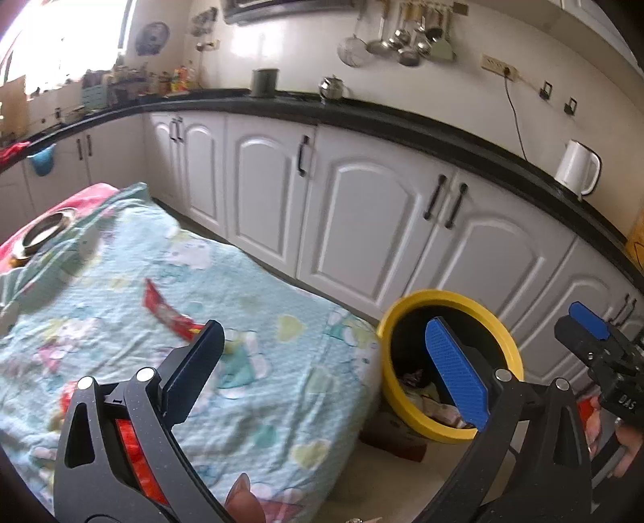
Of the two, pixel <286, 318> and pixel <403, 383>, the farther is pixel <403, 383>.
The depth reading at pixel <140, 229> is 33 cm.
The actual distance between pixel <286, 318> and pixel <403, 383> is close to 38 cm.
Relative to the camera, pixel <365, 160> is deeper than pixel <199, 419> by 46 cm.
